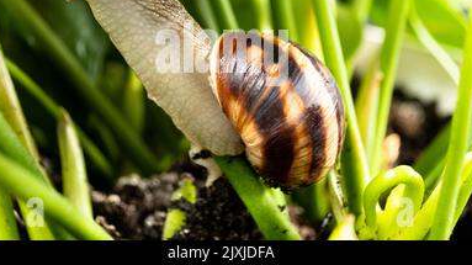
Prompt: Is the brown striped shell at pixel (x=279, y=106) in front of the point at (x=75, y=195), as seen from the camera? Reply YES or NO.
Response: YES.

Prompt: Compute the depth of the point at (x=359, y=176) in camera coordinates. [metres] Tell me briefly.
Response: The point at (x=359, y=176) is at a depth of 0.283 metres.

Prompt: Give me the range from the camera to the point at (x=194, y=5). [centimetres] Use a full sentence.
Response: Relative to the camera, the point at (x=194, y=5) sits at a depth of 30.3 centimetres.

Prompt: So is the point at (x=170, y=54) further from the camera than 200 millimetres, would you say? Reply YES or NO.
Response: YES.

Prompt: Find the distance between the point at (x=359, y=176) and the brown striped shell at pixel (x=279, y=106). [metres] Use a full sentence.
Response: The real-world distance between the point at (x=359, y=176) and the brown striped shell at pixel (x=279, y=106) is approximately 0.045 metres.

